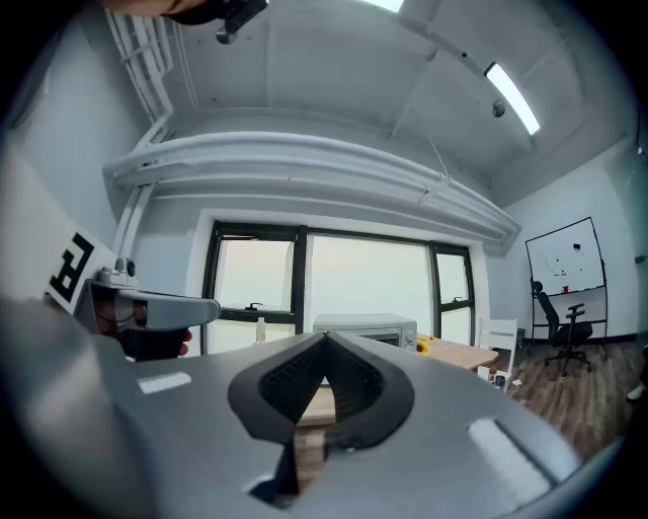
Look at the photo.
(1) Going by depth from the camera, is the spot at pixel (324, 217) the nearer one relative to the spot at pixel (423, 285)? Answer yes or no.
Solution: Yes.
(2) Estimate how far from the lens the spot at pixel (440, 194) is. I need it in m. Round it. Answer in a sentence.
Solution: As far as I can tell, the spot at pixel (440, 194) is 1.2 metres from the camera.
(3) Camera distance of the spot at pixel (258, 178) in m? Round it. Answer in a sentence.
Solution: The spot at pixel (258, 178) is at a depth of 1.1 metres.
